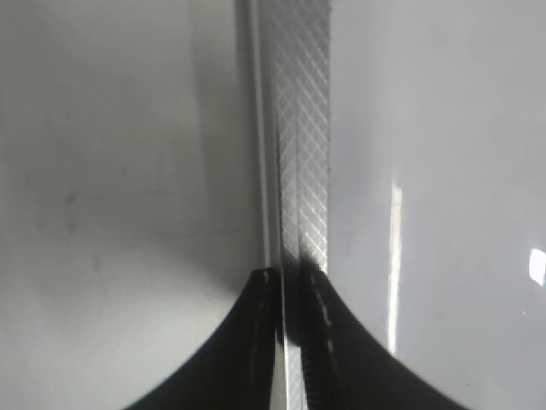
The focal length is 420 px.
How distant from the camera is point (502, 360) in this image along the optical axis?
0.569 feet

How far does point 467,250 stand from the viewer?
0.491 feet

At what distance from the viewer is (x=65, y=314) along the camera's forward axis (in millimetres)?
117

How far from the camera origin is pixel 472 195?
142mm

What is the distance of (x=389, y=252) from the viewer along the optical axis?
0.139m

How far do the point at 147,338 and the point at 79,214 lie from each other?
4.4 centimetres

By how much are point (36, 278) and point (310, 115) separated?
8.4 centimetres

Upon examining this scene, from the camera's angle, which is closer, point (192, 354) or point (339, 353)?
point (339, 353)

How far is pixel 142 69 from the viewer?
0.104m

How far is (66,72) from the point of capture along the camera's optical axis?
0.325ft

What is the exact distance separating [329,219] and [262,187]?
24mm

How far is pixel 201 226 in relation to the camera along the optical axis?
0.121 m

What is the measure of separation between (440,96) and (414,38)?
0.064ft

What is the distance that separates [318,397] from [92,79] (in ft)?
0.288

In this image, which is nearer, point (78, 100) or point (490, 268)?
point (78, 100)

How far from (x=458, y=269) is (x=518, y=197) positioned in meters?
0.032

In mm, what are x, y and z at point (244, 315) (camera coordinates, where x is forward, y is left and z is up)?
(92, 6, -27)

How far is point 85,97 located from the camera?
102 mm

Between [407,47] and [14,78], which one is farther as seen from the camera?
[407,47]

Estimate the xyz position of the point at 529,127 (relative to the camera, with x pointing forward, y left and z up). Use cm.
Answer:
(13.9, -8.4, 2.1)

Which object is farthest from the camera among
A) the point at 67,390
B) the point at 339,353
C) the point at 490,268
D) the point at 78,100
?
the point at 490,268

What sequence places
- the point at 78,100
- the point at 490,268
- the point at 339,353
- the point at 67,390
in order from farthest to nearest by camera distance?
the point at 490,268 > the point at 67,390 > the point at 78,100 > the point at 339,353

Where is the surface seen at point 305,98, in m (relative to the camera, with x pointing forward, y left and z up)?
(0.110, -0.009, 0.024)
